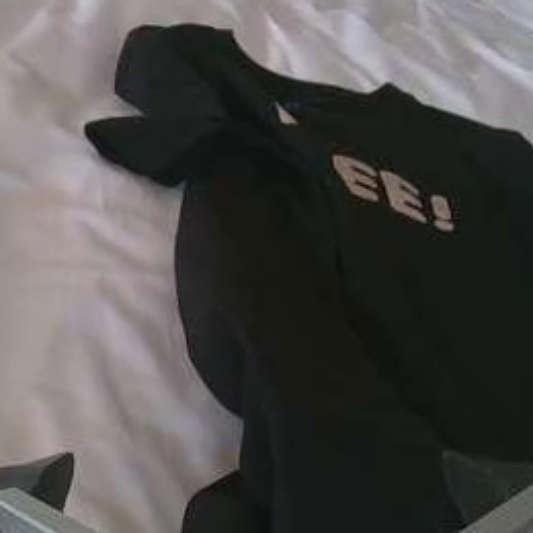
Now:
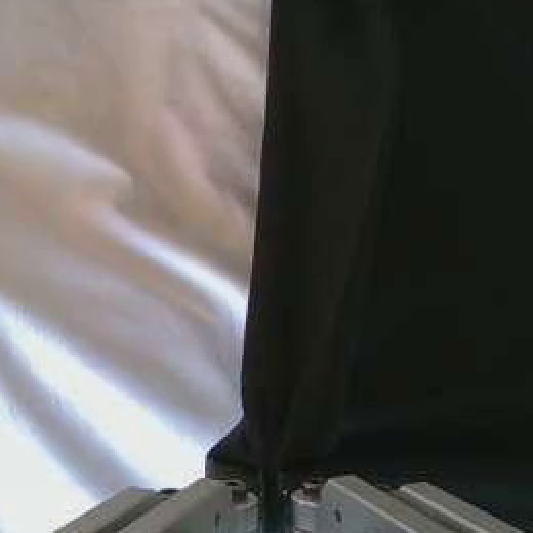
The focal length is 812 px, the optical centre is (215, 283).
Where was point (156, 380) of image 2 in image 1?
out of view
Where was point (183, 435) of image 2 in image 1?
out of view
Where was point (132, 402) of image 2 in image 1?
out of view
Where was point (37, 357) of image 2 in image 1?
out of view
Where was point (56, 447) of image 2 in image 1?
out of view
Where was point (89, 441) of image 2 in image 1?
out of view
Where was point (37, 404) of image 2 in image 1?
out of view
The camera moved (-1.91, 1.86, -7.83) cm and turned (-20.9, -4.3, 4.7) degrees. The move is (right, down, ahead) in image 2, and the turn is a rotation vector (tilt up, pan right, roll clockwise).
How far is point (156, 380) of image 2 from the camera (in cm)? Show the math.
Same point in image 1: out of view, so can't triangulate
Estimated depth: about 28.6 cm
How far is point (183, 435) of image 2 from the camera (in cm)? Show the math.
Same point in image 1: out of view, so can't triangulate
Estimated depth: about 28.0 cm
